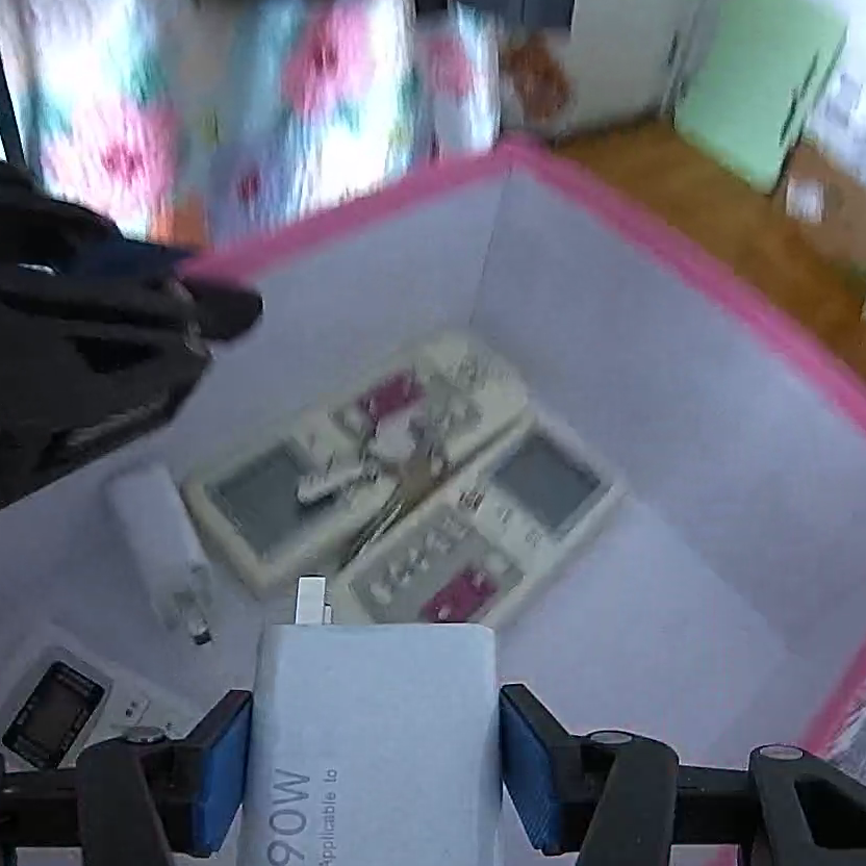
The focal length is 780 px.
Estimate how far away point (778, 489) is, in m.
0.25
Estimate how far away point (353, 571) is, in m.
0.26
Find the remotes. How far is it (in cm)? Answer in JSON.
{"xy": [341, 456], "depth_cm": 28.5}
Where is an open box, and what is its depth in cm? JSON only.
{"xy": [747, 298], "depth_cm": 22.2}
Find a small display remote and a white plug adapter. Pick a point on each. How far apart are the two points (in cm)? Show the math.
Small display remote: pixel (62, 704), depth ≈ 23.2 cm
White plug adapter: pixel (155, 527), depth ≈ 23.6 cm
Gap in the image plane ≈ 6.6 cm
Depth gap = 23.6 - 23.2 = 0.4 cm
Straight-line distance = √(gap in the image plane² + depth gap²) = √(6.6² + 0.4²) = 6.6 cm
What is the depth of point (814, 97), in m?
1.53
